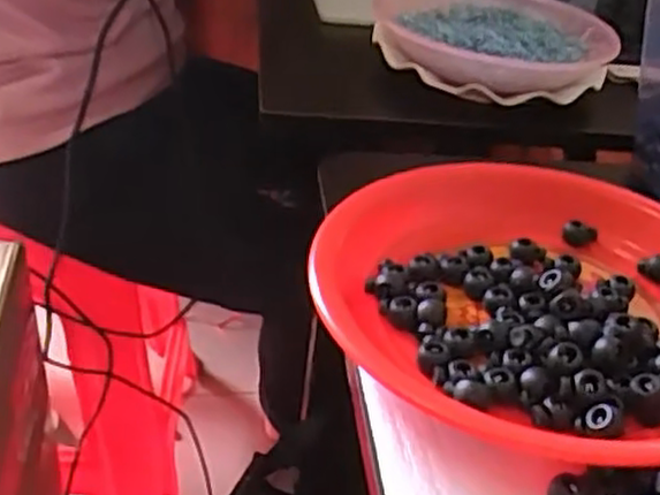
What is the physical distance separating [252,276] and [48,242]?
8.49 inches

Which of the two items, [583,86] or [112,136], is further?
[112,136]

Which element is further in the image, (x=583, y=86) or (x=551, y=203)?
(x=583, y=86)

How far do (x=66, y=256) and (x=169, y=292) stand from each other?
11.6 centimetres

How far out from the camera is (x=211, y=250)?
0.955 meters

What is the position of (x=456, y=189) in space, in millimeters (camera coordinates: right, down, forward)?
(74, -34, 479)

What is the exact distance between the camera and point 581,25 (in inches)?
26.67

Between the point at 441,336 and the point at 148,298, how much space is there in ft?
2.114

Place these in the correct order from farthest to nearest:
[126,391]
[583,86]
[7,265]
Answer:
[126,391] > [7,265] > [583,86]

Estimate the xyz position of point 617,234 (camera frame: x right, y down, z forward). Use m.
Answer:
(0.165, -0.008, 0.466)

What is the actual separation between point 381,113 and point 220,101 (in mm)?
401

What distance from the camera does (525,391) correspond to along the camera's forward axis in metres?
0.348

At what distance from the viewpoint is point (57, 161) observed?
2.911 ft

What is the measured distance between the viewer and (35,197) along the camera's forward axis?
2.969 feet

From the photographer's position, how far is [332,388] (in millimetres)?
801

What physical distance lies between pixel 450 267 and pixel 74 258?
1.988ft

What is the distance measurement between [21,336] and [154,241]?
167 mm

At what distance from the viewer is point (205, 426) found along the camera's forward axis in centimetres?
139.0

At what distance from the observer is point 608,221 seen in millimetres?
468

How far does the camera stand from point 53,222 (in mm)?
915

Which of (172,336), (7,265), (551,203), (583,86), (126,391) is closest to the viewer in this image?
(551,203)

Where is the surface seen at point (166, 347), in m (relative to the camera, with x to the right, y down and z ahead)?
(-0.273, 0.169, 1.438)

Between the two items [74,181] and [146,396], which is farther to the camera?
[146,396]
